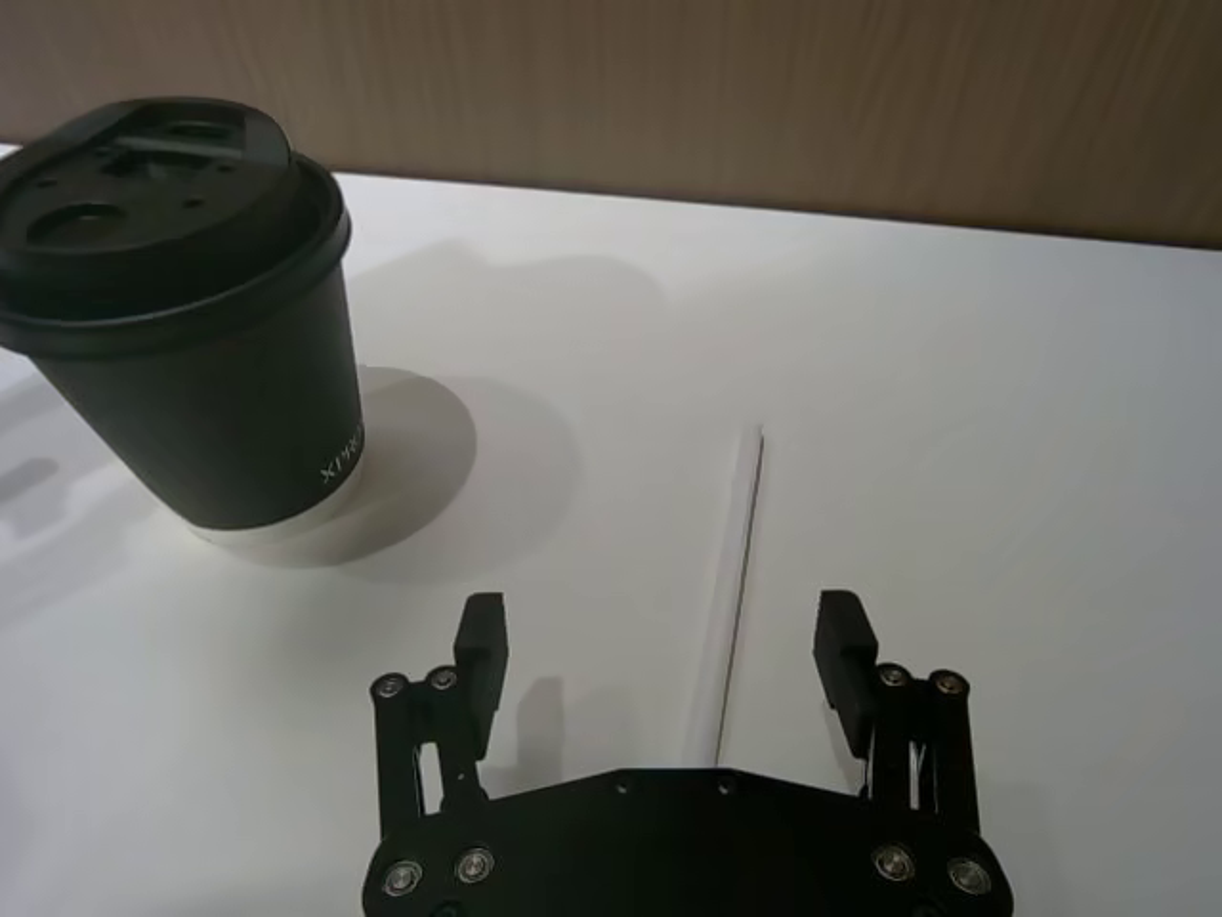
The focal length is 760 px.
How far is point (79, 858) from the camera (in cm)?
17.1
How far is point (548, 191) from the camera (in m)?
0.41
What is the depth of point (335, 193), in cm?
19.8
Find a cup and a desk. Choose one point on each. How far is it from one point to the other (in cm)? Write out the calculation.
Cup: pixel (193, 325), depth: about 16.4 cm
Desk: pixel (1012, 365), depth: about 30.9 cm
Gap across the image: about 25.7 cm
Depth gap = 30.9 - 16.4 = 14.5 cm
Total distance = sqrt(gap across the image^2 + depth gap^2) = sqrt(25.7^2 + 14.5^2) = 29.5 cm
